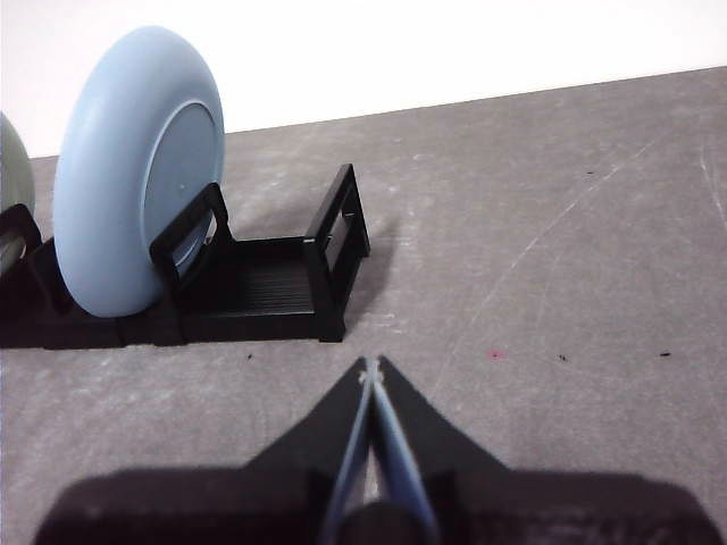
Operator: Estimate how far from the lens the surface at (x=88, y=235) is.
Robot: Somewhere near 11.2 inches.
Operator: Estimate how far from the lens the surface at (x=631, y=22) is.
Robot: Somewhere near 26.1 inches.
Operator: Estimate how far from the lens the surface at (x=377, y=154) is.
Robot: Somewhere near 24.5 inches.
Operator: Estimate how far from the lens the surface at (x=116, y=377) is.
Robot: Somewhere near 13.8 inches.
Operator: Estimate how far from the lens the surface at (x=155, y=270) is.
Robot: Somewhere near 13.6 inches.
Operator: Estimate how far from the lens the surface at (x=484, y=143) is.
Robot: Somewhere near 23.3 inches.
